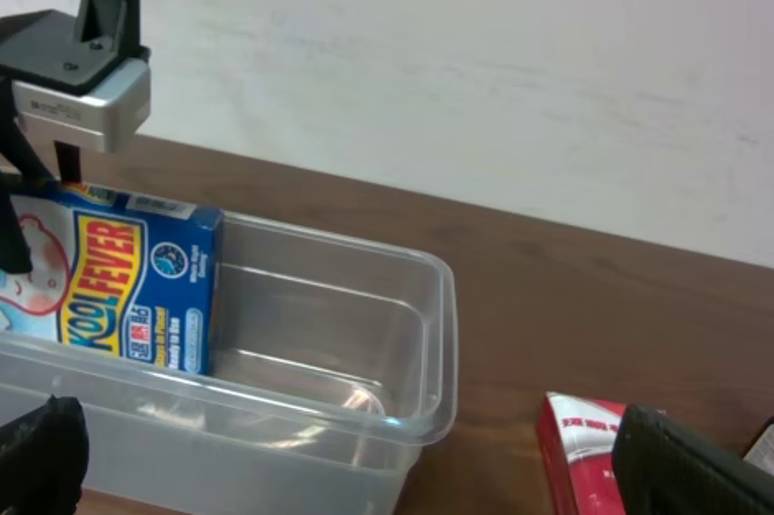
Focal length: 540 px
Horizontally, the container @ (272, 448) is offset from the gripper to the left.
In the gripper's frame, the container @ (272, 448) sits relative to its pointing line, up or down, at 3.7 inches down.
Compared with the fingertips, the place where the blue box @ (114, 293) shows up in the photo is higher.
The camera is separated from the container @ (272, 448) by 8.6 inches.
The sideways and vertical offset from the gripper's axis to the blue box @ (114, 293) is 5.1 inches left and 2.9 inches down.
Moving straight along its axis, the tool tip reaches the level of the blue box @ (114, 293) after 7.2 inches.
